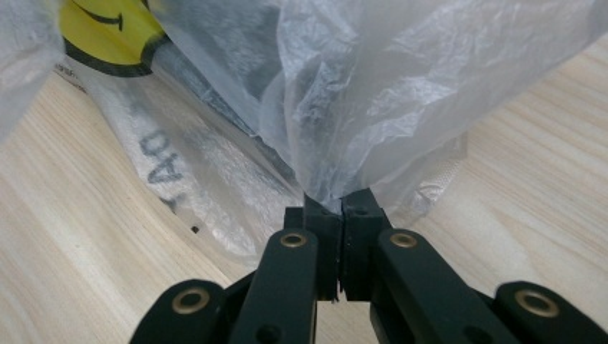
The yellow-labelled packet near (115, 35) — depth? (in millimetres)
154 millimetres.
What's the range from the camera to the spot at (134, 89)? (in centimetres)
16.6 centimetres.
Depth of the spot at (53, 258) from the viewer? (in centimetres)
15.7 centimetres.
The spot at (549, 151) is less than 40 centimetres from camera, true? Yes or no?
Yes.
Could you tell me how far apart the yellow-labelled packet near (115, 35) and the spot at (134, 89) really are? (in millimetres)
27 millimetres.
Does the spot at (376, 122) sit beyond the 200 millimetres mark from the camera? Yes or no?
No.
